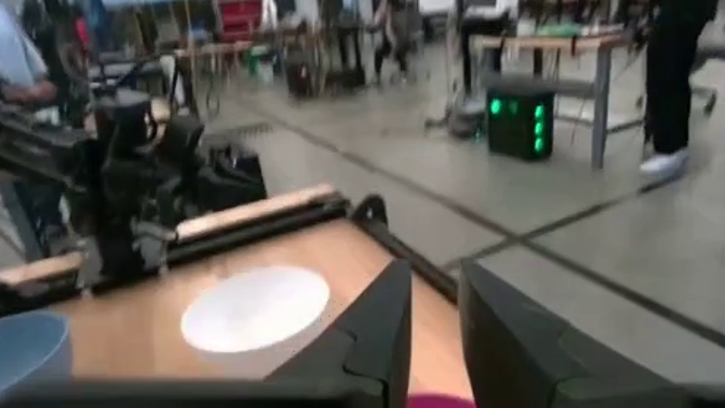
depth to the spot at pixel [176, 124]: 0.62 metres
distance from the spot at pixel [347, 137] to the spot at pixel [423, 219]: 2.09 metres
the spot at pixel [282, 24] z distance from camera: 5.36 metres
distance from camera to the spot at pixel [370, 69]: 5.53 metres
